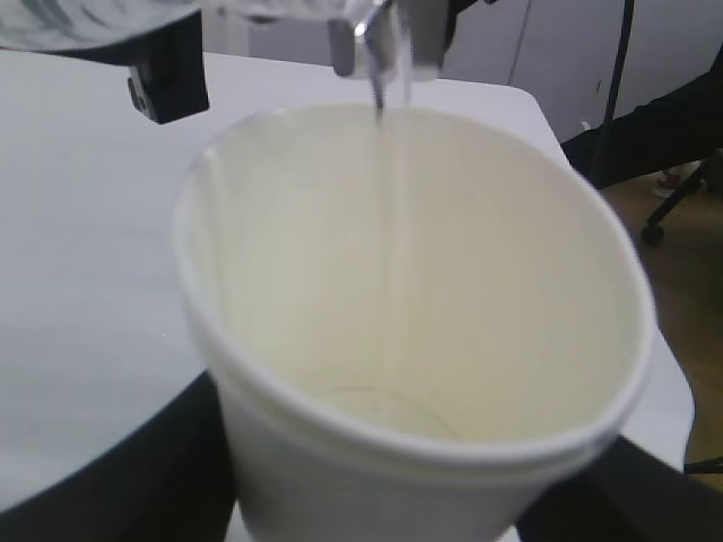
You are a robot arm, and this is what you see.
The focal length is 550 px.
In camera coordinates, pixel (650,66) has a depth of 165 cm.
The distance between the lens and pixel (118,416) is 22 cm.
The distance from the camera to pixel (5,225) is 32 cm.
